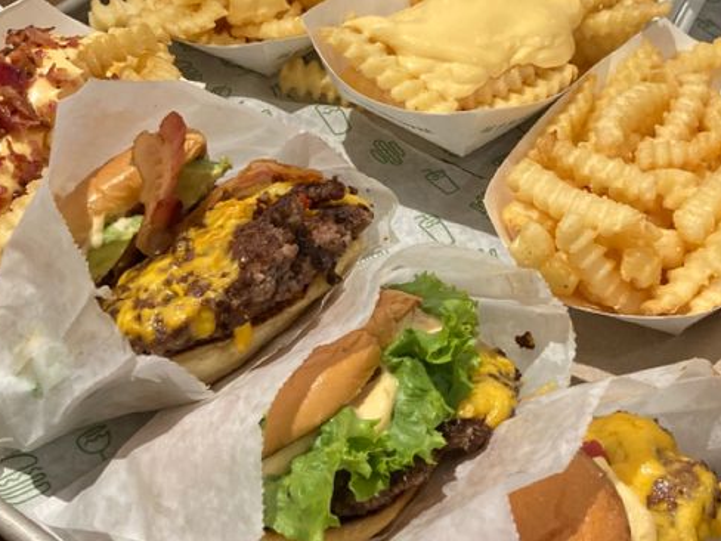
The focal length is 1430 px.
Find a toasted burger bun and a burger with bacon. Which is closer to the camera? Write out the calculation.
Toasted burger bun: pixel (308, 416), depth ~ 43.1 cm
Burger with bacon: pixel (210, 247), depth ~ 47.9 cm
Compare the depths: 43.1 < 47.9
Answer: toasted burger bun
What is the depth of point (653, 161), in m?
0.507
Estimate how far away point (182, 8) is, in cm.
58.7
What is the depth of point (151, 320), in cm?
45.7
